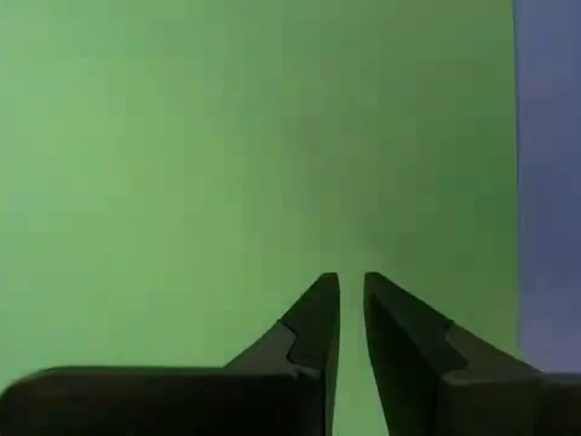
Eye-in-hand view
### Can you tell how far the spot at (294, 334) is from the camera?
67 millimetres.

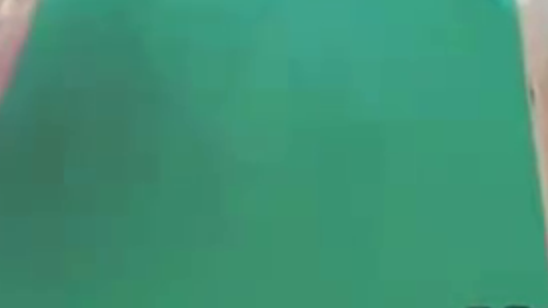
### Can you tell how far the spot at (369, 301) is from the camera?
238 millimetres.

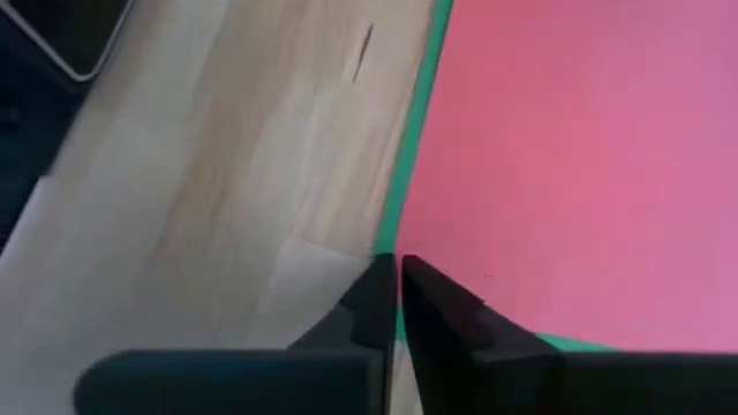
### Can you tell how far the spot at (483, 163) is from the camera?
112 millimetres.

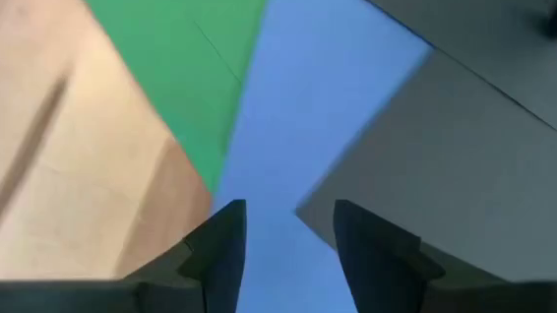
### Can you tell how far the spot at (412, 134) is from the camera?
163 millimetres.

